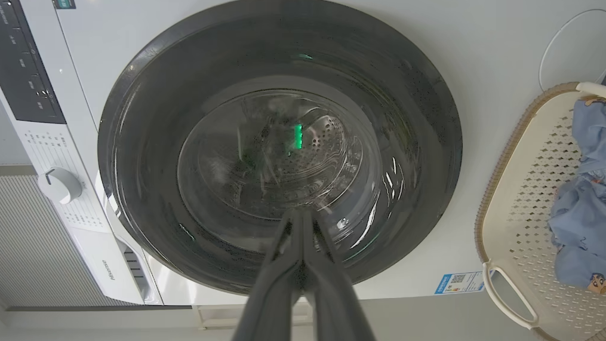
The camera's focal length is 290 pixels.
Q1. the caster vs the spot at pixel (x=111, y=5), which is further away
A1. This photo doesn't show any caster.

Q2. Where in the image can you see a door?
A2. (x=163, y=134)

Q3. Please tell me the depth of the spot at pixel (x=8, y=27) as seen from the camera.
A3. ~292 millimetres

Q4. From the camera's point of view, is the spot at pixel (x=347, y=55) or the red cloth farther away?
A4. I don't see a red cloth.

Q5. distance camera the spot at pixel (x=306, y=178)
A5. ~478 millimetres

